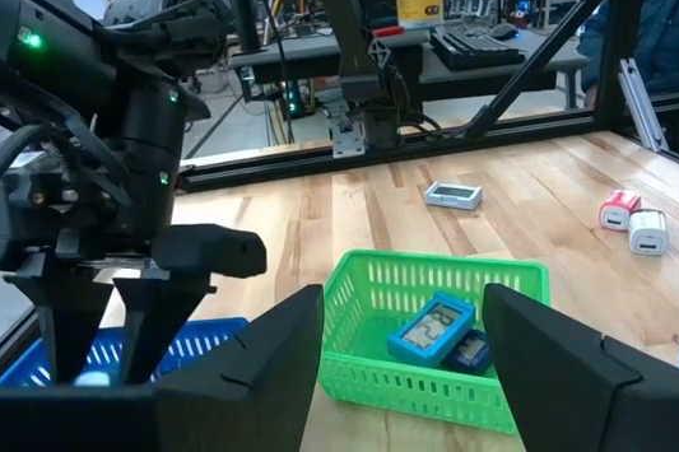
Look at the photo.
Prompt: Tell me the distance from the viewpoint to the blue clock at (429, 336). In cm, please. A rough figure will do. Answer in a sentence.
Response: From the lens, the blue clock at (429, 336) is about 28 cm away.

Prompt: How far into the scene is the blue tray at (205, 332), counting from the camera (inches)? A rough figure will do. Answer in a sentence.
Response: The blue tray at (205, 332) sits 11 in from the camera.

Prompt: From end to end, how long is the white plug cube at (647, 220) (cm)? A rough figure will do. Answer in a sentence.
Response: The length of the white plug cube at (647, 220) is about 4 cm.

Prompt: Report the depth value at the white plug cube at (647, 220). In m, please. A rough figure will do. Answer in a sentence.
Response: Seen from the camera, the white plug cube at (647, 220) lies at a depth of 0.37 m.

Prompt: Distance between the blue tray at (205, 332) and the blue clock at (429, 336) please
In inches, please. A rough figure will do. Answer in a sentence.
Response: Taking depth into account, the blue tray at (205, 332) and the blue clock at (429, 336) are 6 in apart.

